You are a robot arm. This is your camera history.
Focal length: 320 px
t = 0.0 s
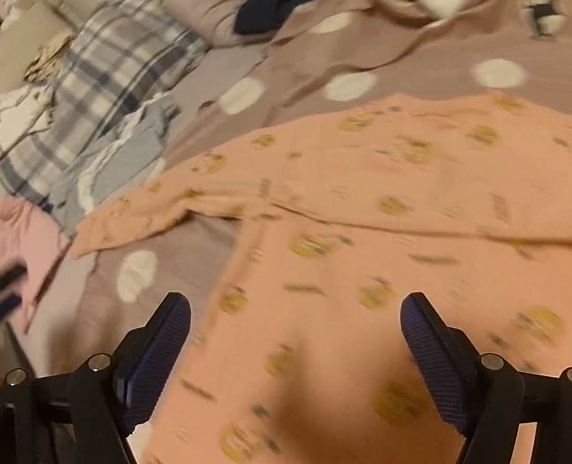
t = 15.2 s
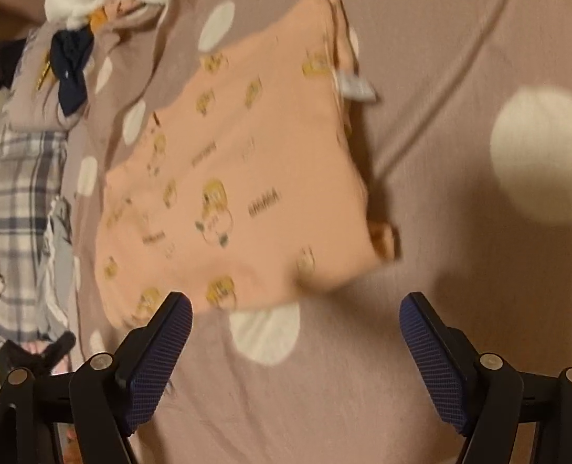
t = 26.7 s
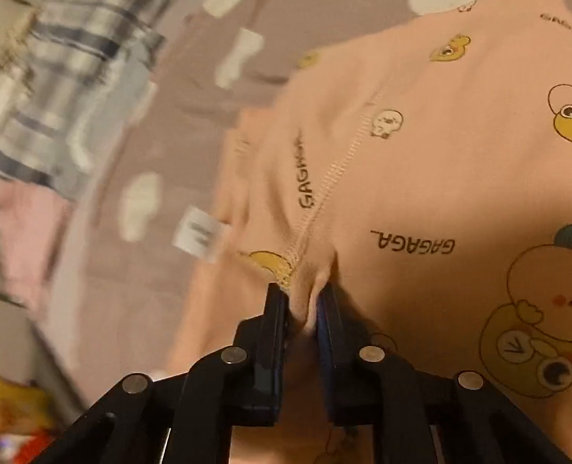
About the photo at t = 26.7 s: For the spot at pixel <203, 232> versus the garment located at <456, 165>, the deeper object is the spot at pixel <203, 232>.
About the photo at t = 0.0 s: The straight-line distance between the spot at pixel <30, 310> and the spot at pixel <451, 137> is 60.5 centimetres.
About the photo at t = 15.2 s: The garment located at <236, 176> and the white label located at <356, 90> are 9.7 centimetres apart.
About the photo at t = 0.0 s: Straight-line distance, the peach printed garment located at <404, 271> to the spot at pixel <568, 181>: 15.8 centimetres.
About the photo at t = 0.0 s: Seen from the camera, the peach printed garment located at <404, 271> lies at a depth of 21.2 centimetres.
